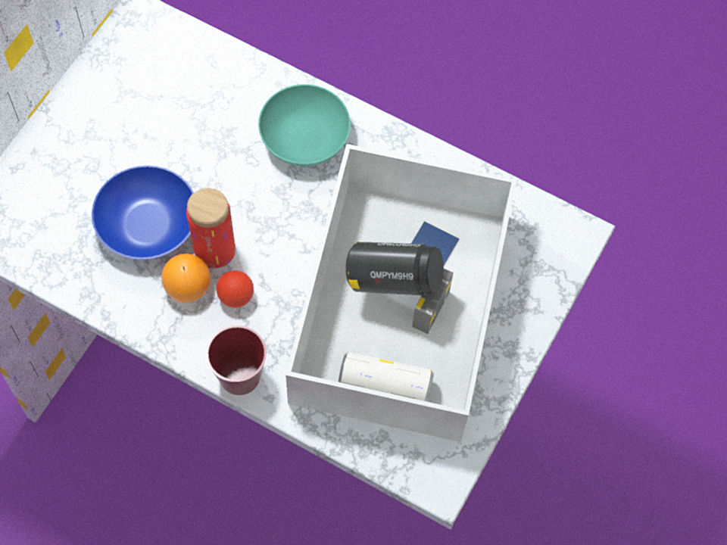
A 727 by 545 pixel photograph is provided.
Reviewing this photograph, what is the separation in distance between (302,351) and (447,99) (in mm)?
1365

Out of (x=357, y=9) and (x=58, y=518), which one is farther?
(x=357, y=9)

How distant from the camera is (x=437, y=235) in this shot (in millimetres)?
2182

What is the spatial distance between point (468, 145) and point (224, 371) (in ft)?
4.32

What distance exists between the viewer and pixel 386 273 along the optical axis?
2025 mm

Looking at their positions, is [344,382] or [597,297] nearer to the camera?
[344,382]

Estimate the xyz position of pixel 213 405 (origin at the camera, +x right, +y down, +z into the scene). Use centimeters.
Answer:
(-31.5, 28.0, 295.9)

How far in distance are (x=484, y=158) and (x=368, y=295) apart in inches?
45.55

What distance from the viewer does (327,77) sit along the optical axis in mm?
3305

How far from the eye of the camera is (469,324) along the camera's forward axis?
212.3 centimetres

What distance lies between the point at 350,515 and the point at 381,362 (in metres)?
0.91

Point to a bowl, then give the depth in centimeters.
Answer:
(304, 124), 226.1 centimeters

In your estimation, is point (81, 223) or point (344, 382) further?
point (81, 223)

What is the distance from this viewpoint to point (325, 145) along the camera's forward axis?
7.364 feet

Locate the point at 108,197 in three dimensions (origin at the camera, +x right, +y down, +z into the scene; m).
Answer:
(-0.394, -0.115, 2.174)

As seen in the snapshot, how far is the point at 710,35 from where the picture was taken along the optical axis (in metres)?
3.38

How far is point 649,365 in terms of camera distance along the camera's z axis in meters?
3.02

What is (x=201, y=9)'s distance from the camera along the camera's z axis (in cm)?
337.7
